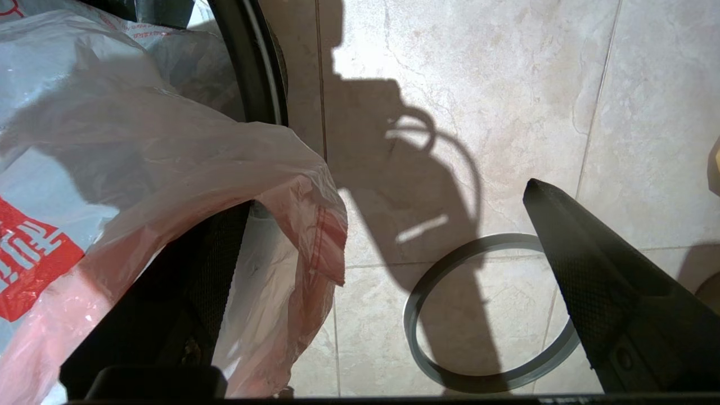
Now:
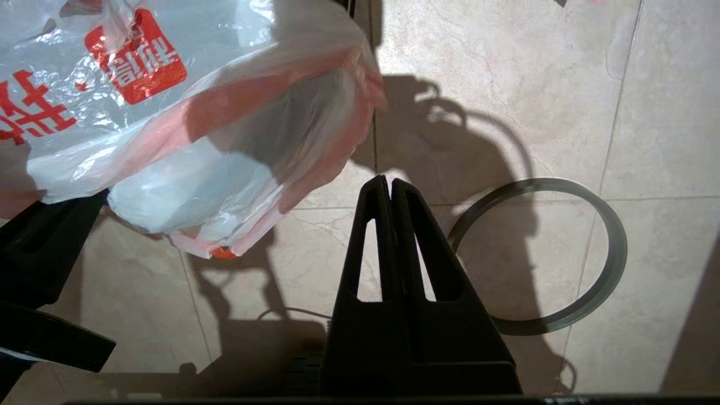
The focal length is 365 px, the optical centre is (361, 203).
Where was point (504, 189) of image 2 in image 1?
[469, 247]
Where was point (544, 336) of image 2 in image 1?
[511, 391]
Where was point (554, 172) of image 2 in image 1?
[520, 227]
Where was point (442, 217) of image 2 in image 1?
[403, 277]
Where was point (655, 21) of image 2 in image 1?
[619, 77]
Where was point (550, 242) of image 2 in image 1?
[516, 297]
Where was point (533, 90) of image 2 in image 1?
[499, 144]
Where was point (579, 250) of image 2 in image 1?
[545, 304]
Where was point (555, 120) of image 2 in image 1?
[522, 174]
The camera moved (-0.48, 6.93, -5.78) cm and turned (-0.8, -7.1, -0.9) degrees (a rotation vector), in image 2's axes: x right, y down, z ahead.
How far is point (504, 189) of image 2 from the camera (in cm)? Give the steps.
In image 1: (469, 247)
Lens distortion: small
Corrected for the turn = (469, 247) rotated by (0.8, 7.1, 0.9) degrees = (519, 246)
Shift in y = 246 − 189 = 57 px
Pixels from centre = 246 − 203 = 43 px
Depth = (focal length × move down − pixels from centre × move ahead) ÷ shift = (365 × 6.93 − 43 × (-5.78)) ÷ 57 = (2529.45 − (-248.54)) ÷ 57 = 2777.99 ÷ 57 = 48.7 cm
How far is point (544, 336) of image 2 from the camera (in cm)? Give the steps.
In image 1: (511, 391)
Lens distortion: small
Corrected for the turn = (511, 391) rotated by (0.8, 7.1, 0.9) degrees = (562, 399)
Shift in y = 399 − 336 = 63 px
Pixels from centre = 399 − 203 = 196 px
Depth = (focal length × move down − pixels from centre × move ahead) ÷ shift = (365 × 6.93 − 196 × (-5.78)) ÷ 63 = (2529.45 − (-1132.88)) ÷ 63 = 3662.33 ÷ 63 = 58.1 cm
